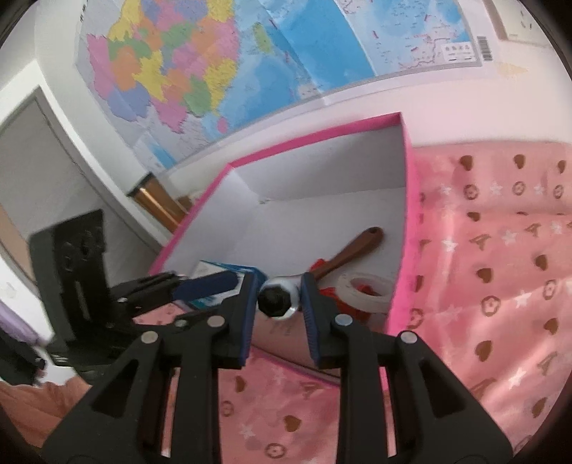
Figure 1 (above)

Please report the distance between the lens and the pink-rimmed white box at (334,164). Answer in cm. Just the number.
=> 27.9
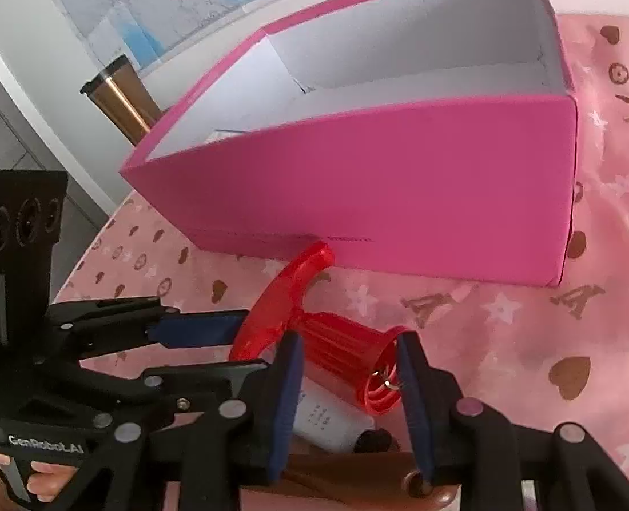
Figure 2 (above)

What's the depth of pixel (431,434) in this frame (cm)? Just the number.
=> 7.1
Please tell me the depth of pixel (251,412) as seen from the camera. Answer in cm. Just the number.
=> 7.9
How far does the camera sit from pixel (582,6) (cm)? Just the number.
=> 18.6
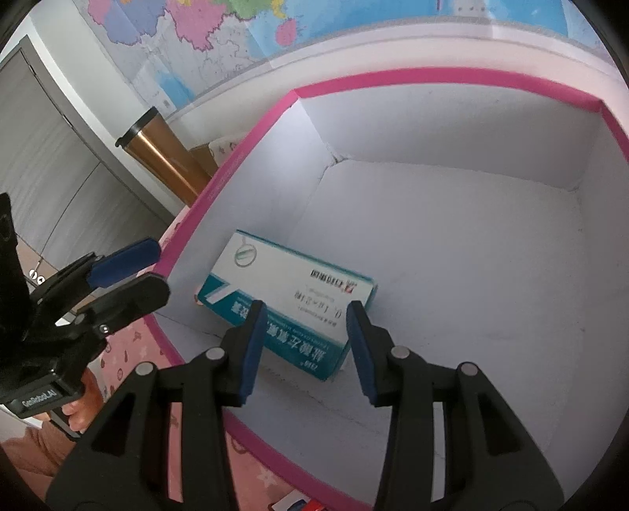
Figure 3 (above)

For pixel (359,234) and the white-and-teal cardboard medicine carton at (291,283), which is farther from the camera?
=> pixel (359,234)
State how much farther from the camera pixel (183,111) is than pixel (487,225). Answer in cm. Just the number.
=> 25.7
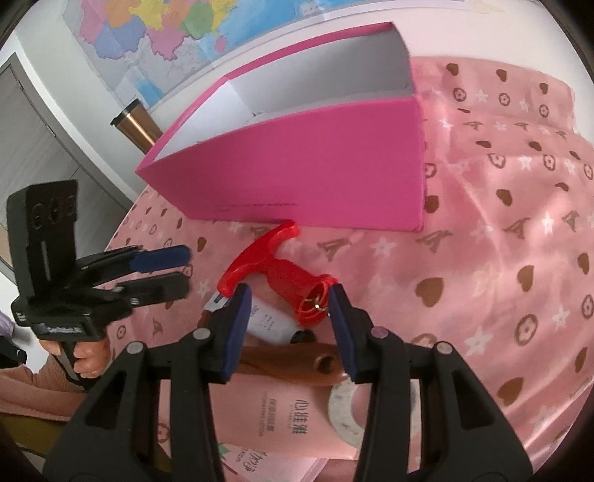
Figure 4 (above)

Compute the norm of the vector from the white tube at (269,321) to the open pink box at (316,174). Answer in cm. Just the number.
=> 9.7
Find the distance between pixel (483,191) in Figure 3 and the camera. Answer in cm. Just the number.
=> 16.9
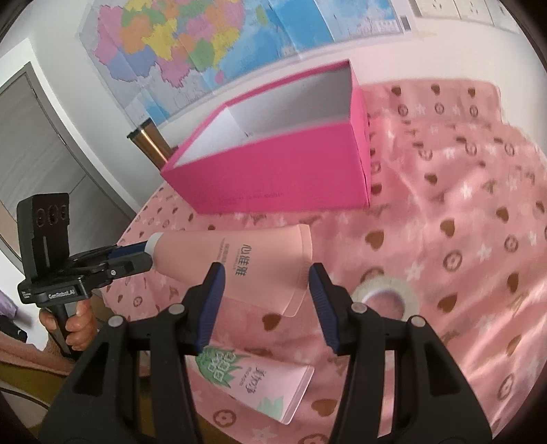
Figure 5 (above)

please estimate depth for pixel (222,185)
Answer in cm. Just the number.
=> 26.9
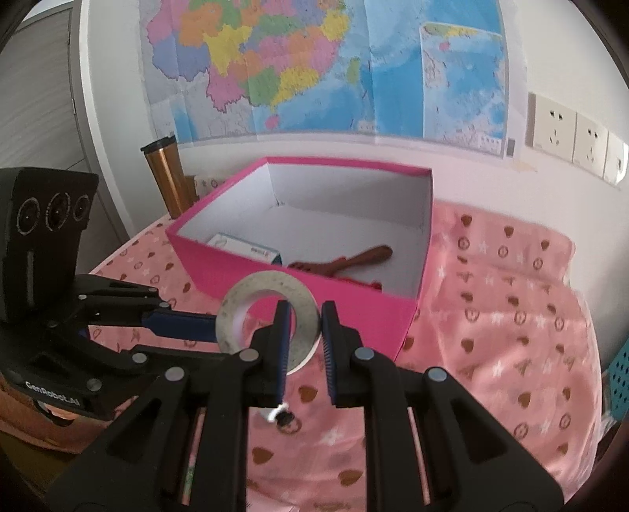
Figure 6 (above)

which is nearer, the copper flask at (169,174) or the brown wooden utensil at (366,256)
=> brown wooden utensil
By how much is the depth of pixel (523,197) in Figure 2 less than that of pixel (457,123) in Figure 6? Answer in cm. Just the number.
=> 15.7
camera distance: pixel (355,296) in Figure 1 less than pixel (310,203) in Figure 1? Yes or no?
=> Yes.
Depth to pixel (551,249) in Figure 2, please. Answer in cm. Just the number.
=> 12.2
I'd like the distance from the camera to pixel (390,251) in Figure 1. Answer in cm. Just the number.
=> 21.1
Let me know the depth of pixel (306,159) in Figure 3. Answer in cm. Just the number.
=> 24.8
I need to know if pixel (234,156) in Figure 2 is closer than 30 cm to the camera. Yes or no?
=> Yes.
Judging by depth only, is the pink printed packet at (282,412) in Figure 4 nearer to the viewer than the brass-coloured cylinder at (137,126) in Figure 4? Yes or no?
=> Yes.
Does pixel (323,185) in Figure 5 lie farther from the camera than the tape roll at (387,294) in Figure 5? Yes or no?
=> Yes.
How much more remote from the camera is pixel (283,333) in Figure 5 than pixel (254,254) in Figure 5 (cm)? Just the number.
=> 3.2
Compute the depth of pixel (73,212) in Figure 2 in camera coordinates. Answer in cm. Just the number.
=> 121.8
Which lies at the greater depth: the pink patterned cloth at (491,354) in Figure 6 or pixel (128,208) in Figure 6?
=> pixel (128,208) in Figure 6
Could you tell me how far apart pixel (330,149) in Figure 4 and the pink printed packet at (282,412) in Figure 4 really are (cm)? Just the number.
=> 14.5
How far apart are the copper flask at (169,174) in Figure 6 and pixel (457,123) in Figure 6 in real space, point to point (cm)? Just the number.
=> 56.0
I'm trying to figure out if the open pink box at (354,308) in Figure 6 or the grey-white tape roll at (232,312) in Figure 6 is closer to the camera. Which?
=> grey-white tape roll
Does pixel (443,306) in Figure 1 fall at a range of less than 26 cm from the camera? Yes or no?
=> Yes.
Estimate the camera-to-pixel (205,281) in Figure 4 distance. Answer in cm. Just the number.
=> 21.8
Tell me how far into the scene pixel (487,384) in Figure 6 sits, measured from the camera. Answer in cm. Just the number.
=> 16.0
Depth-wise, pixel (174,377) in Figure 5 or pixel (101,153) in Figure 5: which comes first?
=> pixel (174,377) in Figure 5
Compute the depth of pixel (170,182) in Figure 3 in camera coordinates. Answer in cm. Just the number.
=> 34.8
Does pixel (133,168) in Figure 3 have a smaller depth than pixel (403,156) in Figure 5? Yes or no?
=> No.
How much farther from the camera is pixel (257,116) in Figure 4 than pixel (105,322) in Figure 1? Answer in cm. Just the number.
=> 26.7
